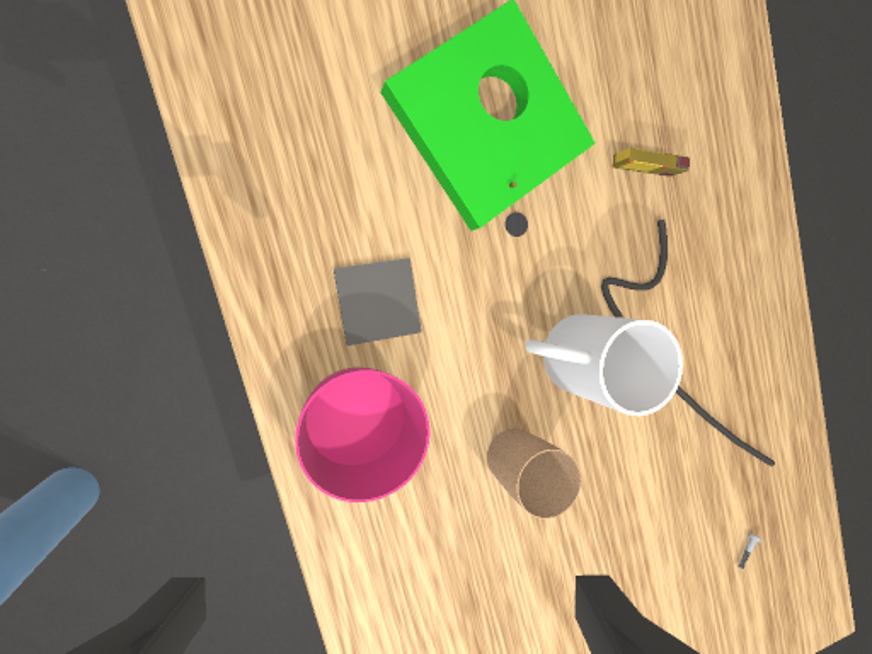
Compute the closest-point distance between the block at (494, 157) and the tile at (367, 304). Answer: 5.5cm
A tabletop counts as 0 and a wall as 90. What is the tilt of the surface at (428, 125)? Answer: 1°
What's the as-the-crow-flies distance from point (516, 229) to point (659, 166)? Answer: 13.3cm
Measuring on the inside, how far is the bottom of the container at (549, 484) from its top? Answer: 6.6cm
